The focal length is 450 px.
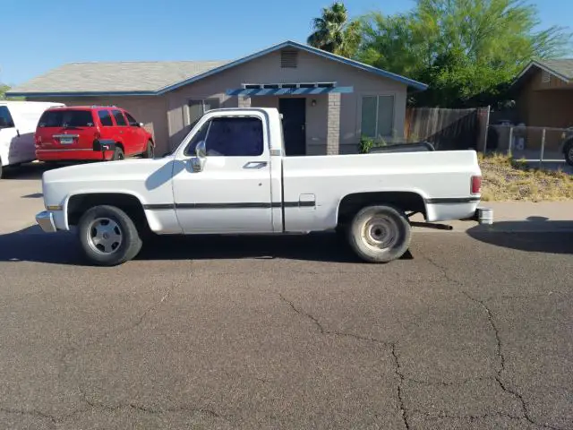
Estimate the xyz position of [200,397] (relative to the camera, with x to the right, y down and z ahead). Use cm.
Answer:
(-59, 124, 306)

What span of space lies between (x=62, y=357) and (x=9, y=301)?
5.51 ft

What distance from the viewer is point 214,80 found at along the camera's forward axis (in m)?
16.5

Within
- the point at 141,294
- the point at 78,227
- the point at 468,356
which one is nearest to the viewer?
the point at 468,356

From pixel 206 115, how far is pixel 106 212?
1776 mm

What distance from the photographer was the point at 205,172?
555cm

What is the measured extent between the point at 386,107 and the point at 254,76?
16.3 feet

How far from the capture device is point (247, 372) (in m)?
3.36

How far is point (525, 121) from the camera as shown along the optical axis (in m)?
22.2

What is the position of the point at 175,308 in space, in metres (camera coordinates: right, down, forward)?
(-1.11, 0.94, 4.52)

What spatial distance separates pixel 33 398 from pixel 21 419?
23 centimetres

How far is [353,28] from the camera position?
30219 mm

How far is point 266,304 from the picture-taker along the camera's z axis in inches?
181

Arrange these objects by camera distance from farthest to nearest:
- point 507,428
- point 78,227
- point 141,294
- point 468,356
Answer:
point 78,227, point 141,294, point 468,356, point 507,428

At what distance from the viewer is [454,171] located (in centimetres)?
545

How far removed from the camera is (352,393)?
308 centimetres

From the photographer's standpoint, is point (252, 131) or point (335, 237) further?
point (335, 237)

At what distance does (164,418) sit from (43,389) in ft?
3.30

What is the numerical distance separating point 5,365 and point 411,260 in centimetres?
457

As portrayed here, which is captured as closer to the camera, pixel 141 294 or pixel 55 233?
pixel 141 294

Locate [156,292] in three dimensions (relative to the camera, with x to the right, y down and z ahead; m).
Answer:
(-1.43, 0.85, 4.96)

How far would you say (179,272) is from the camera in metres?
5.60

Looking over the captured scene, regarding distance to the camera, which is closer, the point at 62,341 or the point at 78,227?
the point at 62,341
